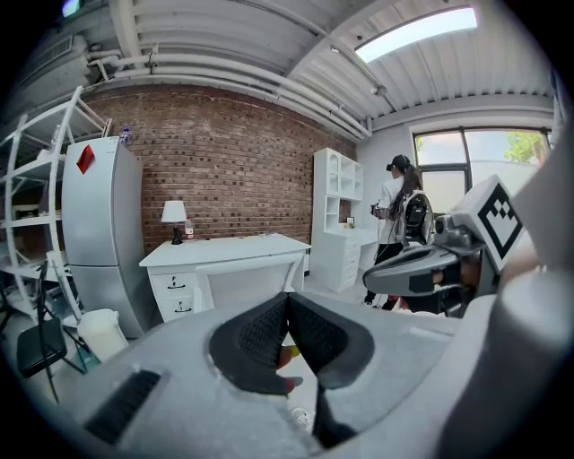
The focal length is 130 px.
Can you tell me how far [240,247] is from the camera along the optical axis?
1026mm

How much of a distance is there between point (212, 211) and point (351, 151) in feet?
8.920

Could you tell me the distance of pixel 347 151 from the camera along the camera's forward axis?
2344mm

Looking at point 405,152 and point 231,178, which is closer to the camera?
point 231,178

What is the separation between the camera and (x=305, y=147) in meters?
1.840

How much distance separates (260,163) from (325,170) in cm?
85.1

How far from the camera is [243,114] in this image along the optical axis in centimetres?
133.7

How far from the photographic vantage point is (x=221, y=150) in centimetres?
128.5

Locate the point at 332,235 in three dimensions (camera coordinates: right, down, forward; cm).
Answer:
(56.8, 12.4, 166.2)

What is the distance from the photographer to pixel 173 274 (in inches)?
25.68

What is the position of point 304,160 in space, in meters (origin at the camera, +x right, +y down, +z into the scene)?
(0.250, -0.941, 1.853)

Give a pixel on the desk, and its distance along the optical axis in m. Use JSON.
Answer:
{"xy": [229, 255], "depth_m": 0.839}

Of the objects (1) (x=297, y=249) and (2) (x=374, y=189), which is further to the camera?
(2) (x=374, y=189)

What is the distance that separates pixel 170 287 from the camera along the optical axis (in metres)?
0.641

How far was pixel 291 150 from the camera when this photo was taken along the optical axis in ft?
5.677

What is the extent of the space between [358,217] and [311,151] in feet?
4.811

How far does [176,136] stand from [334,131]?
2.427m

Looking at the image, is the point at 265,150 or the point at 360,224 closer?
the point at 265,150
